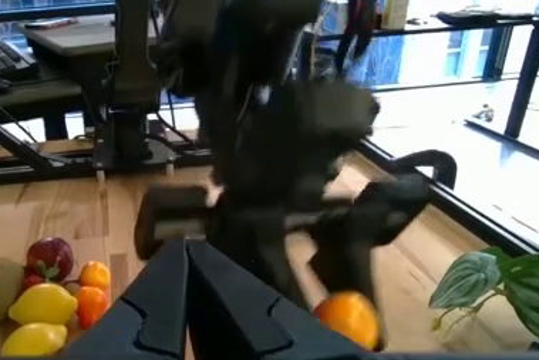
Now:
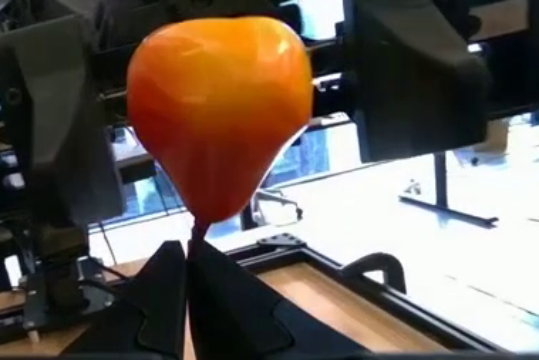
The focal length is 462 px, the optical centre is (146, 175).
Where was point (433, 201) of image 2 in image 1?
[501, 130]
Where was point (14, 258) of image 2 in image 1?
[77, 113]
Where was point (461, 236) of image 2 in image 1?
[522, 169]
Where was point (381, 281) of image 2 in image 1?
[431, 175]
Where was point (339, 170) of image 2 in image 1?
[408, 84]
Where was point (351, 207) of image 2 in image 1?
[412, 123]
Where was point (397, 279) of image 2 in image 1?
[447, 176]
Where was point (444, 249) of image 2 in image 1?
[498, 179]
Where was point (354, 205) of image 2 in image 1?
[415, 122]
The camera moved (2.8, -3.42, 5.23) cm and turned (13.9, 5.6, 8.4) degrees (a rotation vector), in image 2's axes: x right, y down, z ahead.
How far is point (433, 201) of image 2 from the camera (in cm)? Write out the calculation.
Same point in image 1: (501, 130)
Lens distortion: small
Without the rotation = (501, 130) rotated by (-13.9, -5.6, -8.4) degrees = (431, 197)
Disparity in y = 197 - 201 = -4 px, too small to triangulate
Estimated depth: about 309.5 cm
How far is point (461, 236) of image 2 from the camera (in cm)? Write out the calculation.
Same point in image 1: (522, 169)
Lens distortion: small
Without the rotation = (522, 169) rotated by (-13.9, -5.6, -8.4) degrees = (460, 230)
Disparity in y = 230 - 236 = -6 px, too small to triangulate
Estimated depth: about 256.4 cm
